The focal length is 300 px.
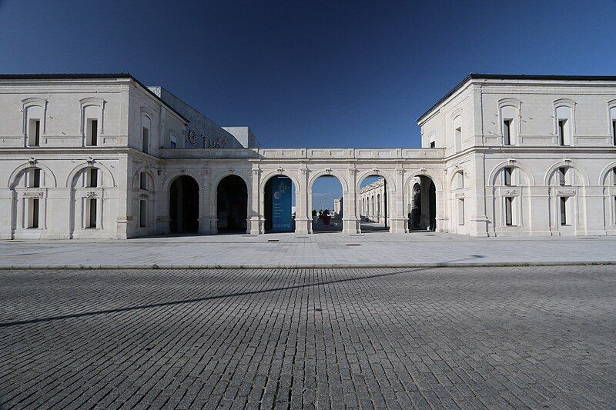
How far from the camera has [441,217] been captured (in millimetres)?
29094

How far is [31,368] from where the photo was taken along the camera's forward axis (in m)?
3.64

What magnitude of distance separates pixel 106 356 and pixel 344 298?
457 cm

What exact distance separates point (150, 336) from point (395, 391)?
368 centimetres

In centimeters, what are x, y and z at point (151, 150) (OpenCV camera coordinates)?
(-1417, -495, 2694)

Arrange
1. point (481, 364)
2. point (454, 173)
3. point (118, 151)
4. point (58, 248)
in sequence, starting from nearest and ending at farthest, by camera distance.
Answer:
point (481, 364)
point (58, 248)
point (118, 151)
point (454, 173)

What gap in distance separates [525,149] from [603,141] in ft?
22.1

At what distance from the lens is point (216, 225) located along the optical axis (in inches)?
1113

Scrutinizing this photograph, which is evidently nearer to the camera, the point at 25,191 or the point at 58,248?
the point at 58,248

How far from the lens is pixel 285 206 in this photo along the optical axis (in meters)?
31.8

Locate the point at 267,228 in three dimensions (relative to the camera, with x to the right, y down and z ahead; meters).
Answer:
(-4.30, 2.46, 31.70)

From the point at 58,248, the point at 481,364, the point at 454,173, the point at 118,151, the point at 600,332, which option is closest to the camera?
the point at 481,364

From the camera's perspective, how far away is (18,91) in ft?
75.6

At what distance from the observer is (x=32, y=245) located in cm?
1891

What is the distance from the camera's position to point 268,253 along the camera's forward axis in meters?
14.6

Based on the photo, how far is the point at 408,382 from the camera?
10.9 feet

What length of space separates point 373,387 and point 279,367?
45.7 inches

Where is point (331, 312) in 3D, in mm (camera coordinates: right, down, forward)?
(457, 2098, 5797)

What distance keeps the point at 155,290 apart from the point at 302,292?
3796 millimetres

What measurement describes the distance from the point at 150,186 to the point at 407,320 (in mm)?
27202

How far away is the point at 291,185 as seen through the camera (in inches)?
1246

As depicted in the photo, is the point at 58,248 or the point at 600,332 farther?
the point at 58,248
